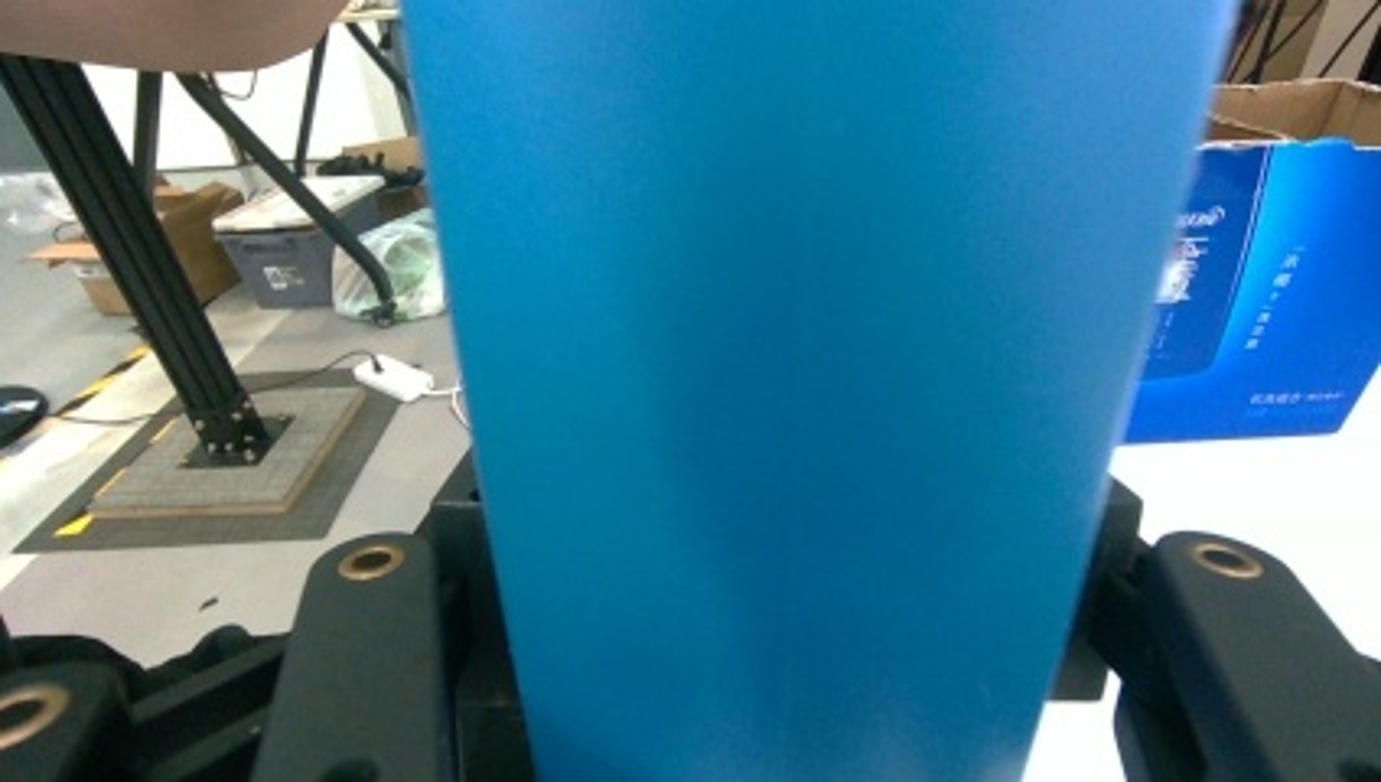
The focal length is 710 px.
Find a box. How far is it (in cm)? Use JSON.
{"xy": [1262, 353], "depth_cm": 35.4}
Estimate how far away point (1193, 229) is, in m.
0.32
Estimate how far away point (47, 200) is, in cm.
318.0
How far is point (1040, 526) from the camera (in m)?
0.06
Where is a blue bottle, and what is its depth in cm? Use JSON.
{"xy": [809, 210], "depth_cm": 4.7}
